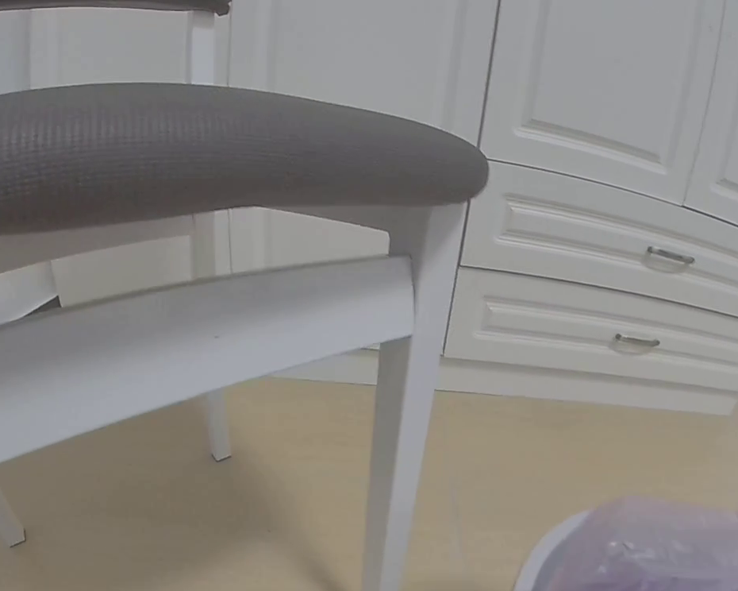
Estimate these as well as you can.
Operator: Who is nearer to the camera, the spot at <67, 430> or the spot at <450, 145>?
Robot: spot at <67, 430>
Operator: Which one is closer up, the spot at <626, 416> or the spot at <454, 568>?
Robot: spot at <454, 568>
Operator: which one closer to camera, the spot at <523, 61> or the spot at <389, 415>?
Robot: spot at <389, 415>
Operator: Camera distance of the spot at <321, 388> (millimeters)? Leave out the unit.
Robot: 808
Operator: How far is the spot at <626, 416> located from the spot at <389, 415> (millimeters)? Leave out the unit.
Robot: 800
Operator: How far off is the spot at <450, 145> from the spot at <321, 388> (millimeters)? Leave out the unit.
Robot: 705
